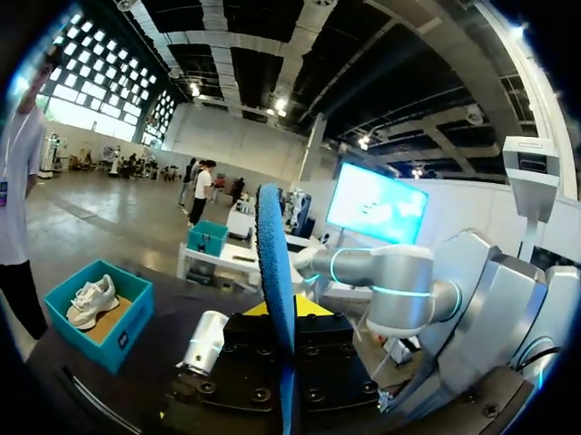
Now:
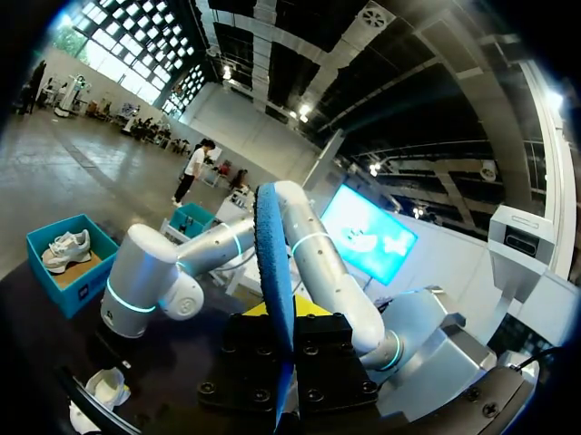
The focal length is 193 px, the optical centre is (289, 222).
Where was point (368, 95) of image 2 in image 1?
[338, 73]
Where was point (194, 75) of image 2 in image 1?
[164, 101]
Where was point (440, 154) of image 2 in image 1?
[424, 111]
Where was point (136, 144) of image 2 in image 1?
[127, 183]
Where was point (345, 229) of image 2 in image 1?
[358, 206]
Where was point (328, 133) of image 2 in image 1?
[309, 120]
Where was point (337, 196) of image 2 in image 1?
[342, 176]
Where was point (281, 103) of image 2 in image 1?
[256, 104]
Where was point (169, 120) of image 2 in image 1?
[152, 152]
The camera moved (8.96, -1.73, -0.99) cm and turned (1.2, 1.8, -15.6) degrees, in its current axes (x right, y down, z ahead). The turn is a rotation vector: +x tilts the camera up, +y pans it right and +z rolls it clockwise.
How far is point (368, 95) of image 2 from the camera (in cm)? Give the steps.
Match in image 1: (338, 73)
Lens distortion: too large to triangulate
Depth by eye ≈ 387.5 cm
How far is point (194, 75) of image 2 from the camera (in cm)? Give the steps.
Match in image 1: (164, 101)
Lens distortion: too large to triangulate
Depth by eye ≈ 611.2 cm
